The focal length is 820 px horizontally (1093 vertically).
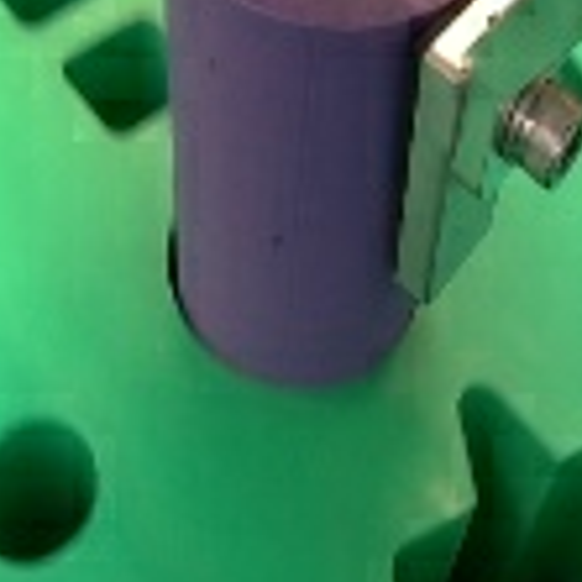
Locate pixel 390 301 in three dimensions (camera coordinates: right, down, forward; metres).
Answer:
(0.018, 0.001, 0.146)

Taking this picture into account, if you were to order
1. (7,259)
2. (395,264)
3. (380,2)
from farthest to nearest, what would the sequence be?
(7,259)
(395,264)
(380,2)

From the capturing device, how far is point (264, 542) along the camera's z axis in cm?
13.8

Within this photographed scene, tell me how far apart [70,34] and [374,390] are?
10.5 centimetres

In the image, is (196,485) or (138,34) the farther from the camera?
(138,34)

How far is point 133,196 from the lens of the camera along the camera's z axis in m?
0.176

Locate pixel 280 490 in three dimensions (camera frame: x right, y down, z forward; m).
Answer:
(-0.002, 0.026, 0.143)

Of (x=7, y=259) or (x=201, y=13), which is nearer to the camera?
(x=201, y=13)

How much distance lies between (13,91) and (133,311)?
5.9 centimetres

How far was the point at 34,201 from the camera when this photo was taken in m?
0.174

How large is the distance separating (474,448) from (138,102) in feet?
0.369

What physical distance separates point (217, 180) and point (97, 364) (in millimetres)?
44

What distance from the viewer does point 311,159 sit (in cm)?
11.7

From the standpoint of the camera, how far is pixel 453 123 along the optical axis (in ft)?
0.352

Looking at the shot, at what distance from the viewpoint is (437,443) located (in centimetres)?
15.1

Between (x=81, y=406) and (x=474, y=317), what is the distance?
78mm

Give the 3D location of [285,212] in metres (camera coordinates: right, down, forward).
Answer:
(-0.001, -0.009, 0.124)

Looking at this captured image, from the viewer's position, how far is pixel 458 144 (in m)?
0.111

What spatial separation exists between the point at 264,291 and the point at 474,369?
0.155 ft

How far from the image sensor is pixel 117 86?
213 mm

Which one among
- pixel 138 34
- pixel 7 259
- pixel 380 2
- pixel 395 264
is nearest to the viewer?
pixel 380 2

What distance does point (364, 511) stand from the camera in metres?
0.143

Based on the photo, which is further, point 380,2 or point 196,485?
point 196,485
